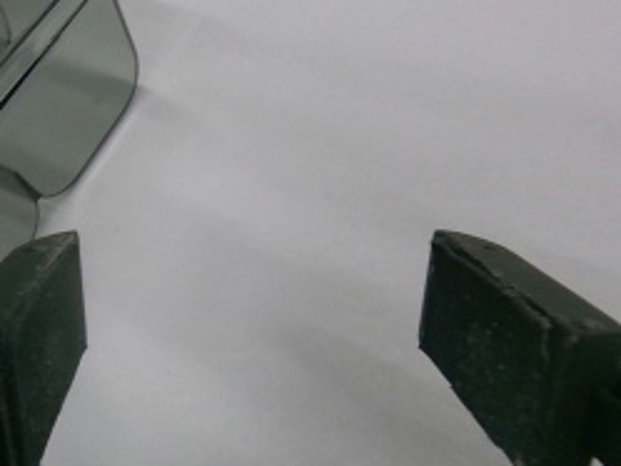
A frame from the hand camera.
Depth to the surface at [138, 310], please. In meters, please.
About 0.151 meters
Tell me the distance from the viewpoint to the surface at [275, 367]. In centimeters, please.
About 14.3 centimeters
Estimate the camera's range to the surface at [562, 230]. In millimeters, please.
About 158 millimeters
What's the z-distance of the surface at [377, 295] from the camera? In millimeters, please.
About 151 millimeters
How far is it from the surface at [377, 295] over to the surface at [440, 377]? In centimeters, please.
About 2.6 centimeters
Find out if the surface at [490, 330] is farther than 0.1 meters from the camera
No
